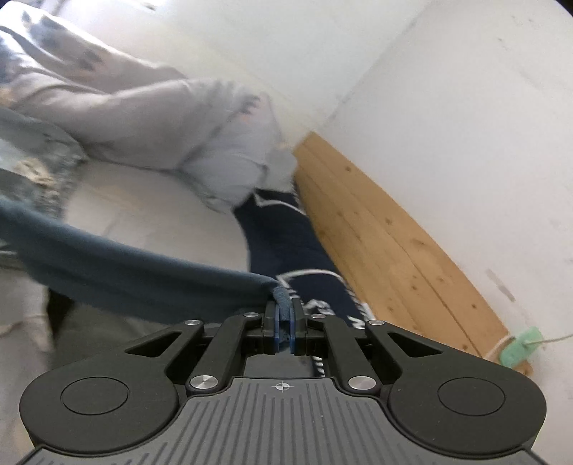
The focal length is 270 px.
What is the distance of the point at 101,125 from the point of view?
560 mm

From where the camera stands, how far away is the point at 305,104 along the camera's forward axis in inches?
50.91

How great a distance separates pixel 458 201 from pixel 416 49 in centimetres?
88.0

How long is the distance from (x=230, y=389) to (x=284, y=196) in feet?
3.345

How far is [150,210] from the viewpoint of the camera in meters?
0.663

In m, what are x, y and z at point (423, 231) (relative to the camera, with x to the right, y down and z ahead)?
(0.414, -0.032, 0.724)

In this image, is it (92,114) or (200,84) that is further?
(200,84)

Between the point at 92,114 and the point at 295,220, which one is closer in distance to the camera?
the point at 92,114

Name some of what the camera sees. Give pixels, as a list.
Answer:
- sleeve cuff (281, 297)

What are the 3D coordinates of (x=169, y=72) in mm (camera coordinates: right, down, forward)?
(-427, -635, 789)

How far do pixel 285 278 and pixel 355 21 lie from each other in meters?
1.357

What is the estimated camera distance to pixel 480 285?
57.5 cm

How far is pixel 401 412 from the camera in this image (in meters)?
0.045

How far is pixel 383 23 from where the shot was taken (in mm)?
1052

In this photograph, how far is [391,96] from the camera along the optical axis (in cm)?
104.3

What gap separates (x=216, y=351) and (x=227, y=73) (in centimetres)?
134.5

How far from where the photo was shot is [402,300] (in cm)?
69.3

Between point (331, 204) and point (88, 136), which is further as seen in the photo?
point (331, 204)
